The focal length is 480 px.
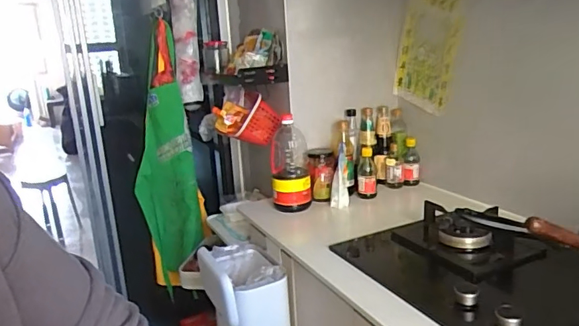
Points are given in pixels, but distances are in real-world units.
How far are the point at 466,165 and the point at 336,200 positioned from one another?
41.4cm

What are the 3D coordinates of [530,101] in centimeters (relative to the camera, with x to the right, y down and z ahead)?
(64.1, -16.3, 127.9)

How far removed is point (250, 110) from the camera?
1499 millimetres

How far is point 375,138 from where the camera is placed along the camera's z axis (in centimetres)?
157.6

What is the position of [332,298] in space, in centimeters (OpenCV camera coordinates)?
(10.0, 31.8, 112.8)

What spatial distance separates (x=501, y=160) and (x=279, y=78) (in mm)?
687

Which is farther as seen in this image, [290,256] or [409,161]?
[409,161]

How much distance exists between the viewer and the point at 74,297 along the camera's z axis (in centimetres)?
34.0

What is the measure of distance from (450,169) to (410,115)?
0.217 meters

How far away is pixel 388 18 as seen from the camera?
1.626 metres

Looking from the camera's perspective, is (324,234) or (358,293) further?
(324,234)

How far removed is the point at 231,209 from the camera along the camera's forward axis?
5.593ft

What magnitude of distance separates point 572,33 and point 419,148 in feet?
1.855

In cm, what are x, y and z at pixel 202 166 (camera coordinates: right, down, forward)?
(-38.1, 1.6, 210.2)

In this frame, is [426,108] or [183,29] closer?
[426,108]

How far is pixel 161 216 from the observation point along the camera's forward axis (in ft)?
5.990

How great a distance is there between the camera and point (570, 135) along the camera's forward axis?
1.216 metres

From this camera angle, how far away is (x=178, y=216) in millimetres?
1796

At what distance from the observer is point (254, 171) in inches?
70.48

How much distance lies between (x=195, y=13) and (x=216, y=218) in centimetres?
73.5

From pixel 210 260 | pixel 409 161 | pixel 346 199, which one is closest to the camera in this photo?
pixel 210 260

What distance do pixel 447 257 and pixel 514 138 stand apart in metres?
0.487

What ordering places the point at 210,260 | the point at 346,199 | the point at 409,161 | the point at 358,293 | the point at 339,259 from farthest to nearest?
1. the point at 409,161
2. the point at 346,199
3. the point at 210,260
4. the point at 339,259
5. the point at 358,293
